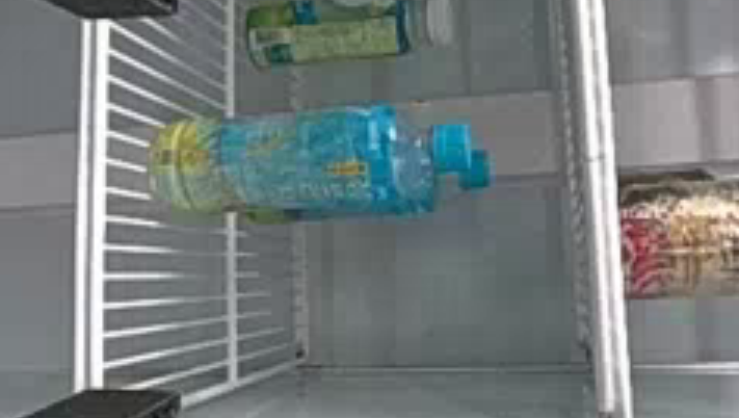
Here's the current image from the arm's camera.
(1) The point at <38, 29> vs the point at <397, 101>: is the first one nearer the camera?
A) Yes B) No
Solution: B)
(2) Tell me if the point at <569, 232> is farther away than the point at <419, 145>.
A) Yes B) No
Solution: A)
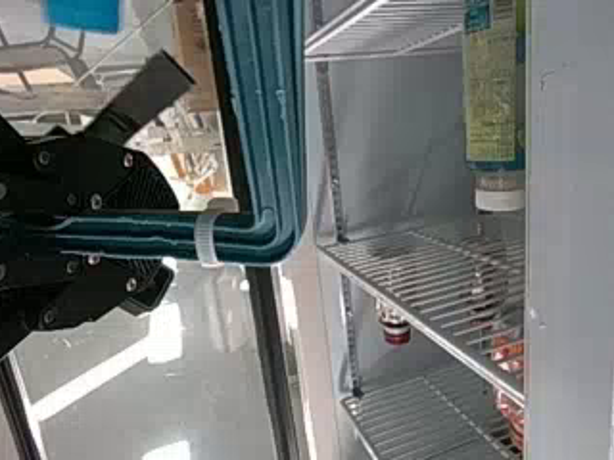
(3) The point at <611, 378> vs the point at <467, 418>: is the first one nearer the camera?
A) No B) Yes
Solution: B)
(4) Tell me if the point at <33, 25> is farther away than the point at <584, 263>.
A) No B) Yes
Solution: B)
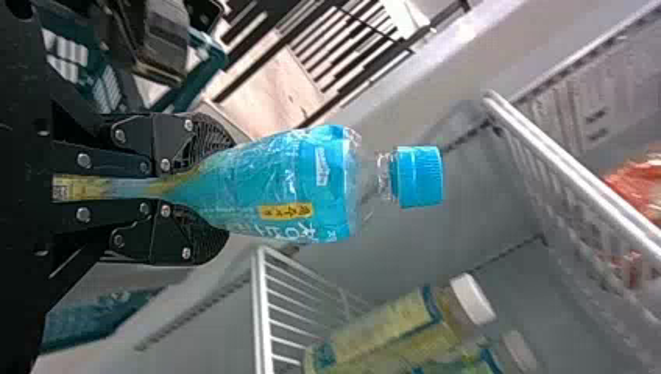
(5) The point at <259, 91> vs the point at <611, 197>: is the first one nearer the camera?
A) Yes B) No
Solution: B)
(6) Tell me if the point at <130, 337> is farther away than the point at <222, 109>.
A) No B) Yes
Solution: A)
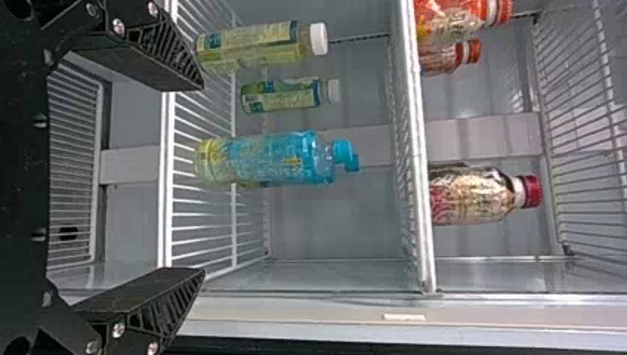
(7) The point at <280, 119> vs the point at <249, 303>: is the first one nearer the camera?
A) No B) Yes
Solution: A)
(8) Tell me if the point at <277, 160> is farther away than the point at <93, 250>.
A) No B) Yes
Solution: A)
